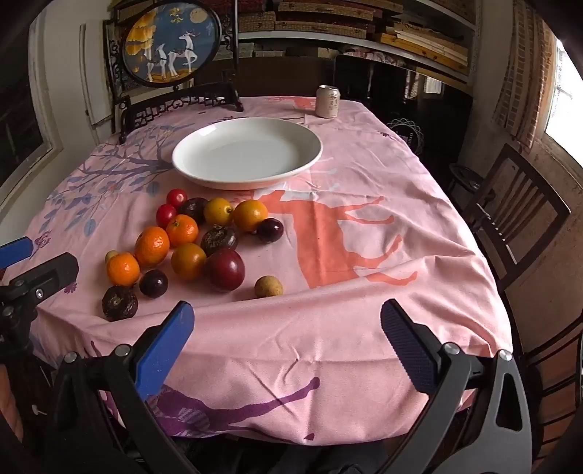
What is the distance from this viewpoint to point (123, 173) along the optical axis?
35.4 centimetres

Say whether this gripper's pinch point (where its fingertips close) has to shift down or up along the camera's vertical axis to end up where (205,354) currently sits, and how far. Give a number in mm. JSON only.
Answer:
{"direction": "down", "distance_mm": 56}

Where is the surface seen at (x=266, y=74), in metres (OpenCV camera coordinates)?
(-0.123, -0.935, 1.029)

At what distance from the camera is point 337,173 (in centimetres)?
34.6

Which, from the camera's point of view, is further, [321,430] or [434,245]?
[434,245]

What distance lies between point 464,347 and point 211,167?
0.419 meters

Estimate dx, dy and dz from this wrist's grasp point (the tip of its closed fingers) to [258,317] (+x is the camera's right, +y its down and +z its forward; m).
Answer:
(-0.026, 0.030, 0.050)

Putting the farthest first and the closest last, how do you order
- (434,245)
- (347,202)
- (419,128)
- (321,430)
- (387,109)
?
(387,109) > (419,128) > (347,202) > (434,245) > (321,430)

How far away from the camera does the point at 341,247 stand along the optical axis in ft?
0.804

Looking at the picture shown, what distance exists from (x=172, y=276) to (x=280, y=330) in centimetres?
12.5

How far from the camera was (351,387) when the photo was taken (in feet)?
0.468

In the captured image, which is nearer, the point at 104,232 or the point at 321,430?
the point at 321,430

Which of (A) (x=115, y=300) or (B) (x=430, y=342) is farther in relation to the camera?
(A) (x=115, y=300)

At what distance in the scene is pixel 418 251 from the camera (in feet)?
0.784

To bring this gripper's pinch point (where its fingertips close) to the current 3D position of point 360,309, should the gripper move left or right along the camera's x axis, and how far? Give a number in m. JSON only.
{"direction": "right", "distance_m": 0.065}

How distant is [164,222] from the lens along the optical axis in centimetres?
24.1

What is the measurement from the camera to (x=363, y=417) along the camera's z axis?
125mm

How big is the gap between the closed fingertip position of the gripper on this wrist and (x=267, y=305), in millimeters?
54

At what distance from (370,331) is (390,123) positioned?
4.383ft

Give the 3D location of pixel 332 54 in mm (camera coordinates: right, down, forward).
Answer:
(272, -1125, 1015)

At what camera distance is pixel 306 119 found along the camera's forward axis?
0.520 m

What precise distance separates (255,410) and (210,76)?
1.509 m

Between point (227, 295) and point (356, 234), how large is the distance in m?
0.161

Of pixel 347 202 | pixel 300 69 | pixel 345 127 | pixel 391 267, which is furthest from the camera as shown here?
pixel 300 69

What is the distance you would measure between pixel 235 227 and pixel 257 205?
1.54 inches

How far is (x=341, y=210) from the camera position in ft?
0.938

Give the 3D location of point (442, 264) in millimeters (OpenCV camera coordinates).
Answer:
(175, 30, 211)
